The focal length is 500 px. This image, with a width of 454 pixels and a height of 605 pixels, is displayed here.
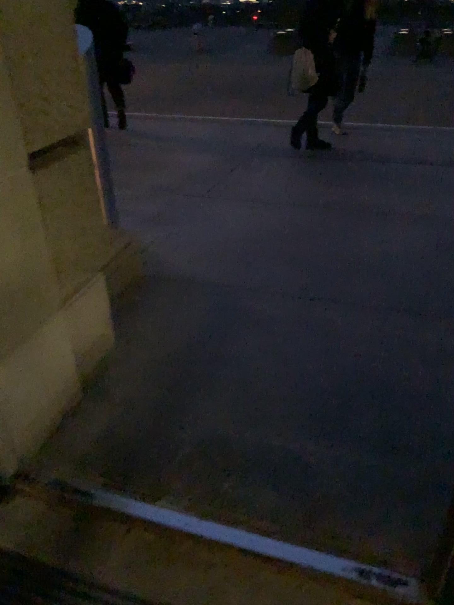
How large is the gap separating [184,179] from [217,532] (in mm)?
3602

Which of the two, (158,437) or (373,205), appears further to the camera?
(373,205)

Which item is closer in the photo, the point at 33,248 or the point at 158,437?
the point at 33,248

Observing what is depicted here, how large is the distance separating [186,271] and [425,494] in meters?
1.86

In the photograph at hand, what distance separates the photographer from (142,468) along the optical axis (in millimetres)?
1748

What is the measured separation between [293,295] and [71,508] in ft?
5.21

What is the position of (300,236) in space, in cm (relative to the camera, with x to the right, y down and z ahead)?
(51, -41, 346)

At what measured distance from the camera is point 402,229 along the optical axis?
138 inches

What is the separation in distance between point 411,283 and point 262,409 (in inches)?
52.9

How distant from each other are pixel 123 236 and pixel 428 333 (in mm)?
1580

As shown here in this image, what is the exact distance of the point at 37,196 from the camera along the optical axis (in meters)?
1.58

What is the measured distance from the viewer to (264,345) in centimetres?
237

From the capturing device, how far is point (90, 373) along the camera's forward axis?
2068 mm

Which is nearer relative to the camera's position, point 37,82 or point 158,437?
point 37,82

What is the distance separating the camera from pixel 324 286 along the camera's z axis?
2.85 meters

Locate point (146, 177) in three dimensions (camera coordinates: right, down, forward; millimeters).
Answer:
(-747, -1117, 4730)

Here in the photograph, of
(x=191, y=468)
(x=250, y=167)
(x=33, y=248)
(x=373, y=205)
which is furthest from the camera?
(x=250, y=167)

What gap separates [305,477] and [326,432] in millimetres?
238

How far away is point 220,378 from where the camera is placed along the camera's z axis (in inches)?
85.4

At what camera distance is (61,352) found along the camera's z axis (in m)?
1.83

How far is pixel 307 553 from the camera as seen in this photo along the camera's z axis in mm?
1462

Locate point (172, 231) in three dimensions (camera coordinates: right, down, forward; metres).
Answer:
(-0.38, -0.46, 3.60)

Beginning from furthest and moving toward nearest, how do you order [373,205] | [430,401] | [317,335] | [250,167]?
[250,167] → [373,205] → [317,335] → [430,401]
